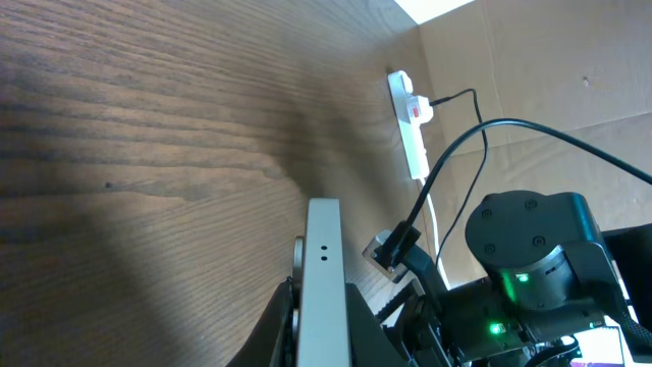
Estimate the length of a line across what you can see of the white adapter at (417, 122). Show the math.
Physical size ≈ 6.0 cm
Edge pixels: (400, 127), (430, 119)
Size in pixels = sqrt((430 - 400)^2 + (127 - 119)^2) = 31 px
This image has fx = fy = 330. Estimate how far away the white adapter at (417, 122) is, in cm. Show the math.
Distance = focal length * physical size / size in pixels = 330 * 6.0 / 31 = 63.9 cm
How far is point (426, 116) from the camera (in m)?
0.623
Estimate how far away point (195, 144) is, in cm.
22.6
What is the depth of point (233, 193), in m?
0.248
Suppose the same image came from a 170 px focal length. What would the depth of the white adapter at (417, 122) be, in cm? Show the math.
Distance = focal length * physical size / size in pixels = 170 * 6.0 / 31 = 32.9 cm
